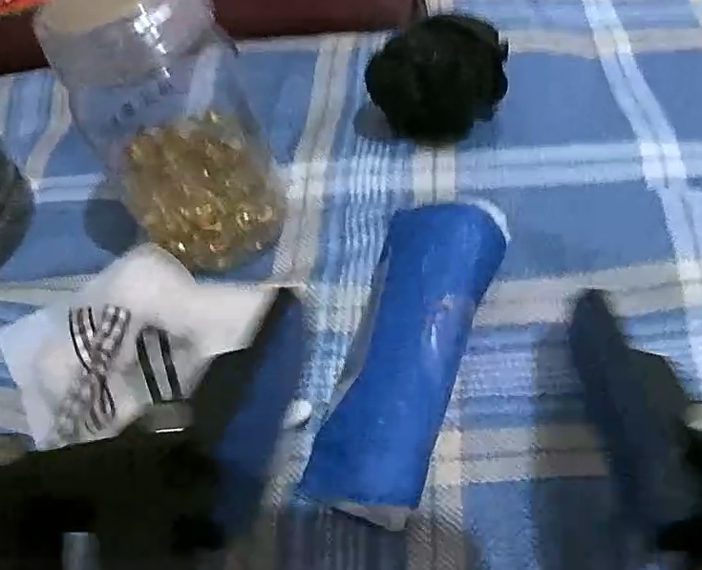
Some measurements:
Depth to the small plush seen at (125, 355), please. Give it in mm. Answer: 127 millimeters
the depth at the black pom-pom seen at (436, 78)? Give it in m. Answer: 0.154 meters
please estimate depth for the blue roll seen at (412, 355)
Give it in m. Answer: 0.118 meters
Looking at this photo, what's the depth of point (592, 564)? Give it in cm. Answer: 10.0 centimeters
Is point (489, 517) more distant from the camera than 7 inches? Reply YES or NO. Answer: NO
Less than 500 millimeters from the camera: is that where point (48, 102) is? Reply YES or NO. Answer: YES
